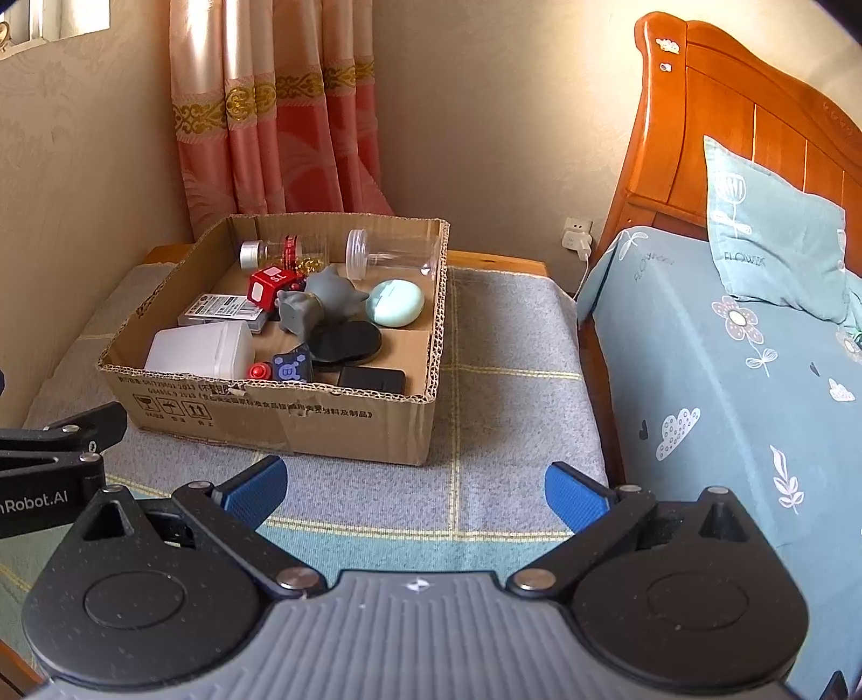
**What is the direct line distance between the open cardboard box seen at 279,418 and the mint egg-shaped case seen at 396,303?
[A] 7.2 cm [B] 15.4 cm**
B

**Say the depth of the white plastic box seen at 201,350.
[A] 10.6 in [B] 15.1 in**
A

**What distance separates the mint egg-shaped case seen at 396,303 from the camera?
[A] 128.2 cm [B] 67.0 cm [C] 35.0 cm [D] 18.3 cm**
C

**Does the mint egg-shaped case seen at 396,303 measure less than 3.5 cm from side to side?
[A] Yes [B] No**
B

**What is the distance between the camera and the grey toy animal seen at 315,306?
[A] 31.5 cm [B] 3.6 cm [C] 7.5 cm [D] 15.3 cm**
A

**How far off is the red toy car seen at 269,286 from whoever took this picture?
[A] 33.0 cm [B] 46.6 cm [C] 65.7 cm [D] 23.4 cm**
A

